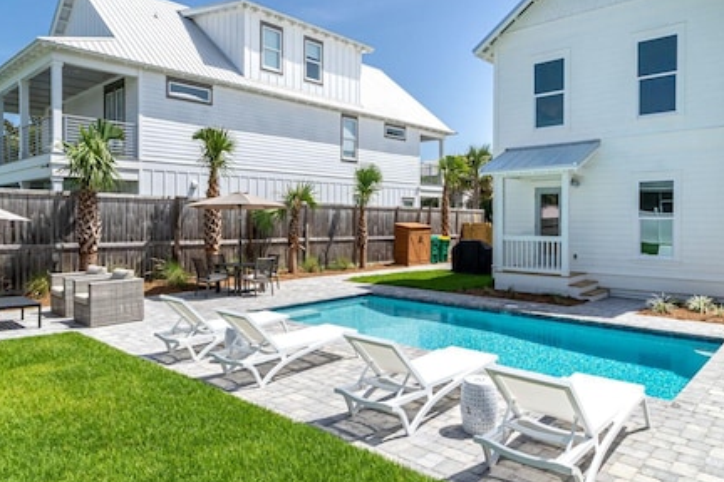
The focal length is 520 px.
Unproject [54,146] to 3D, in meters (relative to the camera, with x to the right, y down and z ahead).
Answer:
(-9.31, -2.86, 15.61)

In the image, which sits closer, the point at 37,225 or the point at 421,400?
the point at 421,400

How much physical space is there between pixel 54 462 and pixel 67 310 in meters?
7.48

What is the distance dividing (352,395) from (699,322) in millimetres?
8700

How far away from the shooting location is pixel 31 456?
4.35 m

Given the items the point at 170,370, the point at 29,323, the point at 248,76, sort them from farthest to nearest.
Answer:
1. the point at 248,76
2. the point at 29,323
3. the point at 170,370

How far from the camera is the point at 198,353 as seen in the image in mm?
7891

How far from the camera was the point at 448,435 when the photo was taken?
4.95 metres

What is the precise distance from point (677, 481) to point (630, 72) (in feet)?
39.2

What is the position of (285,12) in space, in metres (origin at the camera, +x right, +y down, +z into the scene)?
(-3.25, -9.70, 22.03)

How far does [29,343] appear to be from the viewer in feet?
27.1

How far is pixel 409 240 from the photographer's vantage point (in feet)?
71.7

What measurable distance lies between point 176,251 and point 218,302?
359 cm

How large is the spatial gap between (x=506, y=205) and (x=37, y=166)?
1504cm

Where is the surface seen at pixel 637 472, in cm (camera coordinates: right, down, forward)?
(223, 188, 421)

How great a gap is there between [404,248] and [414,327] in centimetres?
1061

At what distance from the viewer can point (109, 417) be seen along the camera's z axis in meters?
5.24

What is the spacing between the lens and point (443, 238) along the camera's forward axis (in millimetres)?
23118

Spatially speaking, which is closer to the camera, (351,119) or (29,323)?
(29,323)

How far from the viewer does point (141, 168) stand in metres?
17.8

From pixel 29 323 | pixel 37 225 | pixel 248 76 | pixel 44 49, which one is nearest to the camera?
pixel 29 323

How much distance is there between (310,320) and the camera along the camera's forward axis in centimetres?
1214
